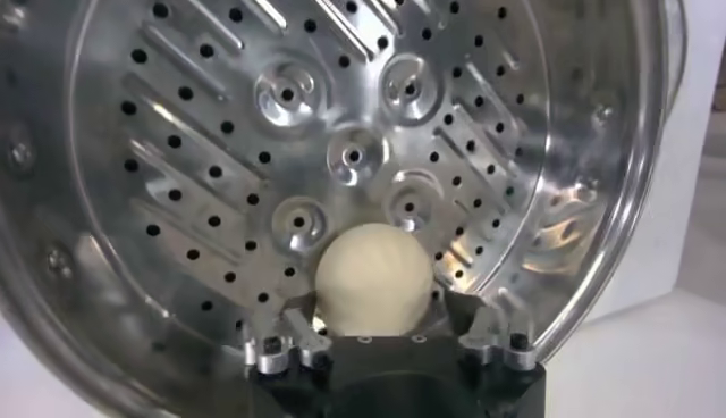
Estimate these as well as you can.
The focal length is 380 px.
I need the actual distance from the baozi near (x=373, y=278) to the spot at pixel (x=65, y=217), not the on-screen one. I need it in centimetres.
15.9

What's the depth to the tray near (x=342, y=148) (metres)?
0.221

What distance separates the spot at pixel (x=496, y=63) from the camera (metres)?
0.238

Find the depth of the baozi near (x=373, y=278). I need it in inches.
9.2

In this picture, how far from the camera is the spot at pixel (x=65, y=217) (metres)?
0.165

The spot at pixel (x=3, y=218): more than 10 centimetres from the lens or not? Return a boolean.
True

